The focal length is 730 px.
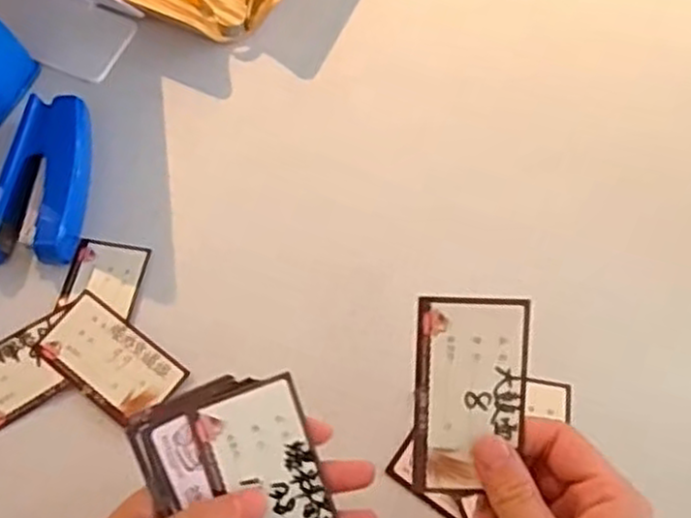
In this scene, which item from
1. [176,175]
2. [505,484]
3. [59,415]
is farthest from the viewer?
[176,175]

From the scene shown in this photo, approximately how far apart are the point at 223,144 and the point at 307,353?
0.163 metres

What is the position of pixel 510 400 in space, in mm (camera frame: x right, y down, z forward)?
(74, 63, 332)

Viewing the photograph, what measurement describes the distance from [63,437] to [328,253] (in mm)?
200

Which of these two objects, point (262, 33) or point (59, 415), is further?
point (262, 33)

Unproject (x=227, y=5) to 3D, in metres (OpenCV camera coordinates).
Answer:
(-0.090, -0.192, 0.545)

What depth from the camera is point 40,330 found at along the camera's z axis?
0.441 m

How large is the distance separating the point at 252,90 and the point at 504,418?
0.310 meters

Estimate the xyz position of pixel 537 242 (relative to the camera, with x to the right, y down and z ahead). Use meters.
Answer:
(0.150, -0.013, 0.583)

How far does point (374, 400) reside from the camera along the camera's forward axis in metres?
0.444

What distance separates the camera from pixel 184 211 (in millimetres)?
482

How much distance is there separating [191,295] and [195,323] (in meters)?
0.019

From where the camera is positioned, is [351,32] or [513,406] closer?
[513,406]

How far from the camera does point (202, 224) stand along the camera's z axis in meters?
0.481

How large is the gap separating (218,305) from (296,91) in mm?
175

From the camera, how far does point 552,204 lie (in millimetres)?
585

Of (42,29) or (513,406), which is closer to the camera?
(513,406)

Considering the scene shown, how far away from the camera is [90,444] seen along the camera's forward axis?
1.389 ft

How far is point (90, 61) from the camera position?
0.526 m

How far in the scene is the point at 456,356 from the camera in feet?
1.080

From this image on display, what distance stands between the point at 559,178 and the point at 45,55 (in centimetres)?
40.5

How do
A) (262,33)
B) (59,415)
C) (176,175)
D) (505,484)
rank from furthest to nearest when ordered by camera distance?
1. (262,33)
2. (176,175)
3. (59,415)
4. (505,484)

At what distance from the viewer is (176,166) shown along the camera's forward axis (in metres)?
0.495
